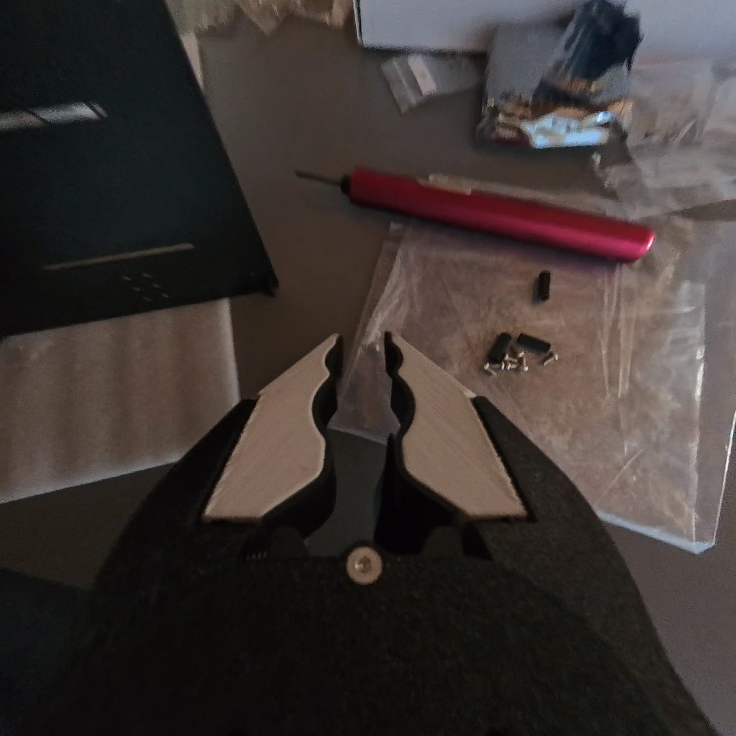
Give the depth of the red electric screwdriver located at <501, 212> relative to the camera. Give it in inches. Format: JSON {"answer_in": 6.6}
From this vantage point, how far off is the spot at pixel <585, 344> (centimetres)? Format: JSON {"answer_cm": 16.4}
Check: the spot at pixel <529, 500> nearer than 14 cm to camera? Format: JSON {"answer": true}
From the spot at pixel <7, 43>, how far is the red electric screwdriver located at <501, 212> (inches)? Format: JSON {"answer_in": 7.5}
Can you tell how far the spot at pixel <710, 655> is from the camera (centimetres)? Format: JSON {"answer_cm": 13.0}
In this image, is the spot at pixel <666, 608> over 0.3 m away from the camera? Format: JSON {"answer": false}
